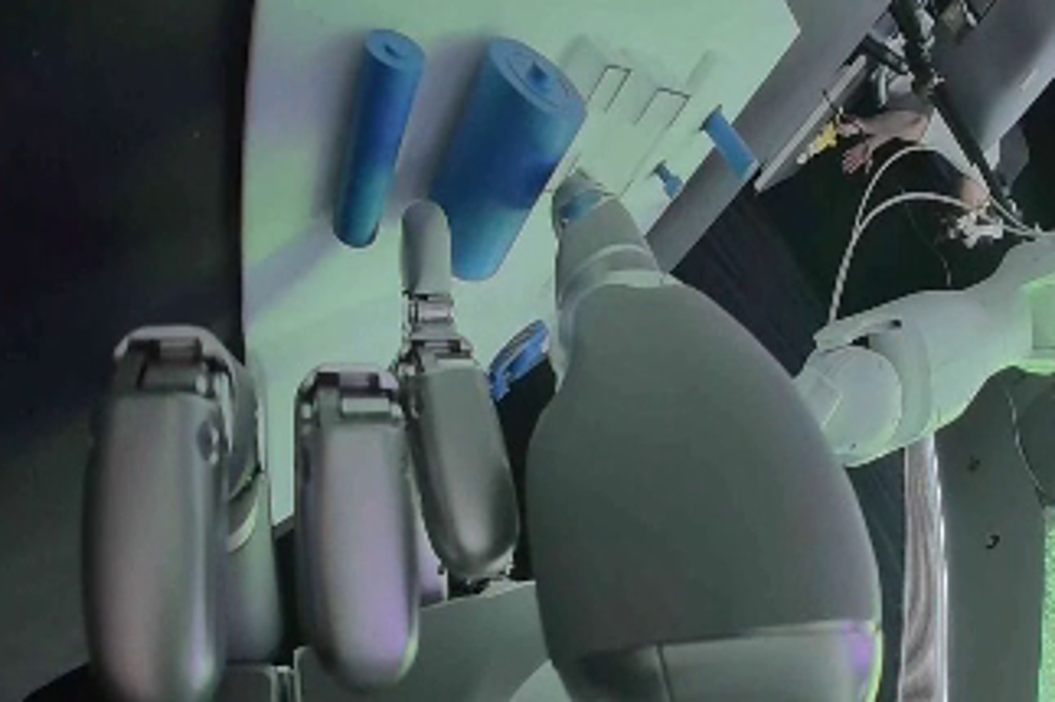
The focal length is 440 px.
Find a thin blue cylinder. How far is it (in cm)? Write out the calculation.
Pixel: (373, 138)
Endpoints: (355, 247), (398, 32)
Span in pixels = √((398 - 355)² + (247 - 32)²) = 219 px
Actual span ≈ 4.9 cm
Depth = focal length × actual span / span in pixels = 440 × 4.9 / 219 = 9.8 cm
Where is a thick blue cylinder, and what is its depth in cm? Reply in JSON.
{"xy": [504, 155], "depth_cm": 11.4}
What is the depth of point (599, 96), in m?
0.150
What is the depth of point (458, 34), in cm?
10.6
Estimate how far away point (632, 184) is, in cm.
26.1
